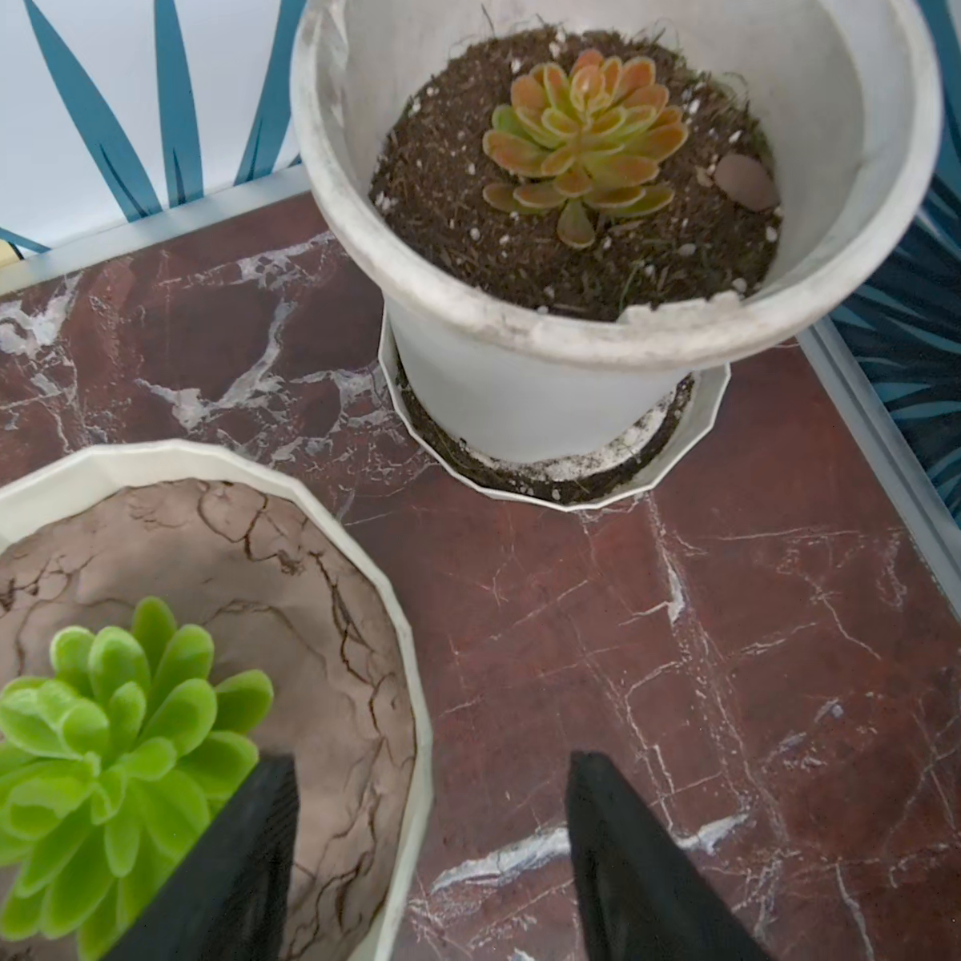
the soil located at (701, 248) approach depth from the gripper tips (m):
0.123
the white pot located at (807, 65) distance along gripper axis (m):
0.139
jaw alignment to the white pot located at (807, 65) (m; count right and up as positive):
(0.115, 0.118)
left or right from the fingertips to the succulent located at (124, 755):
left
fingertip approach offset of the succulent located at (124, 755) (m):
0.015
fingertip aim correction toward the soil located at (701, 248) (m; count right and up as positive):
(0.086, 0.071)
